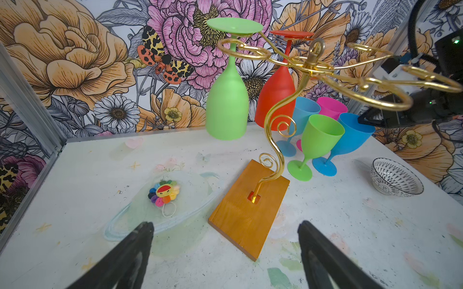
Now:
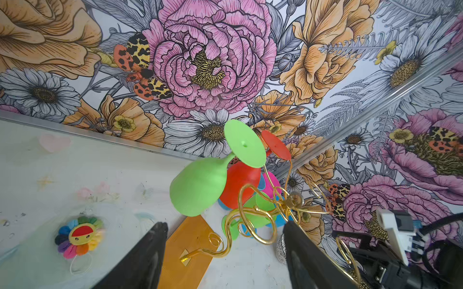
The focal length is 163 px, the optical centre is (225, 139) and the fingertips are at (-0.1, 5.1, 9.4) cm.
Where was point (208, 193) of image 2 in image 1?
[231, 101]
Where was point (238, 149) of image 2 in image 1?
[228, 31]
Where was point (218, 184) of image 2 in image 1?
[235, 88]
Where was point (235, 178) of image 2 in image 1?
[266, 96]
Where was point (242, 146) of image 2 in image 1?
[233, 29]
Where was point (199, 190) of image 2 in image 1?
[222, 103]
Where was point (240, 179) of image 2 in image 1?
[271, 95]
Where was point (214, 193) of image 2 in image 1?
[237, 100]
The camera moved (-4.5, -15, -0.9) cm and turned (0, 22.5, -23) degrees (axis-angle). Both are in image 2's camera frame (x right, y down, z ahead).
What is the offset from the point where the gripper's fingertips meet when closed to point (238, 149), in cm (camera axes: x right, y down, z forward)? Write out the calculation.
Match in image 1: (228, 31)
Lens distortion: small
With the camera's turn undone = (228, 31) rotated by (0, -22.5, 23) degrees = (208, 26)
Parallax in y = 26 - 149 = -123 px
Pixels from centre = 26 - 139 = -113 px
Depth = (focal length * move down - pixels from centre * move ahead) / parallax = (163 * (-15) - (-113) * (-0.9)) / (-123) = (-2445 - 101.7) / (-123) = -2546.7 / (-123) = 20.7 cm
Right of the camera = (x - centre x) * depth / focal length = (238 - 225) * 20.7 / 163 = 1.7 cm
Down from the camera = (y - centre y) * depth / focal length = (149 - 139) * 20.7 / 163 = 1.3 cm
From the fingertips = (right, down, depth) - fingertips = (1.7, 1.3, 20.7) - (-0.1, 5.1, 9.4) = (1.8, -3.8, 11.3) cm
Would closing now pinch that exact spot? no
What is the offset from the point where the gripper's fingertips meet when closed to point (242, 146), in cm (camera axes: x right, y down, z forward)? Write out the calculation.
Match in image 1: (233, 29)
Lens distortion: small
With the camera's turn undone = (233, 29) rotated by (0, -22.5, 23) degrees = (213, 28)
Parallax in y = 28 - 146 = -118 px
Pixels from centre = 28 - 139 = -111 px
Depth = (focal length * move down - pixels from centre * move ahead) / parallax = (163 * (-15) - (-111) * (-0.9)) / (-118) = (-2445 - 99.9) / (-118) = -2544.9 / (-118) = 21.6 cm
Right of the camera = (x - centre x) * depth / focal length = (242 - 225) * 21.6 / 163 = 2.3 cm
Down from the camera = (y - centre y) * depth / focal length = (146 - 139) * 21.6 / 163 = 0.9 cm
From the fingertips = (right, down, depth) - fingertips = (2.3, 0.9, 21.6) - (-0.1, 5.1, 9.4) = (2.4, -4.2, 12.2) cm
Would closing now pinch that exact spot? no
